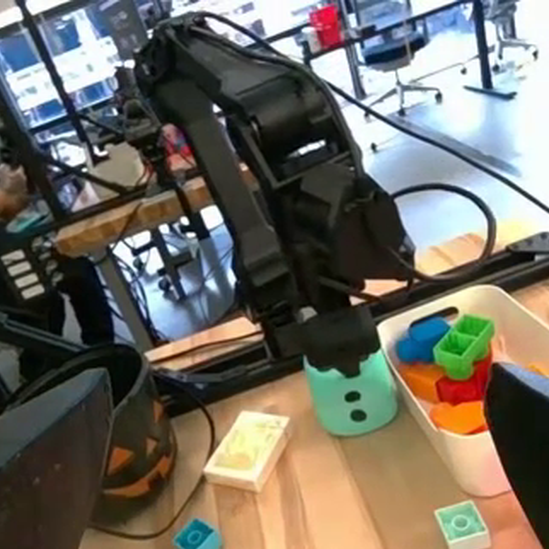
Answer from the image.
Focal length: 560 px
To center the soft teal dotted die at (464, 531) on the tool axis, the gripper moves 146 millimetres right and 258 millimetres down.
For the fingertips to be even with the soft teal dotted die at (464, 531), the arm must advance 240 millimetres.
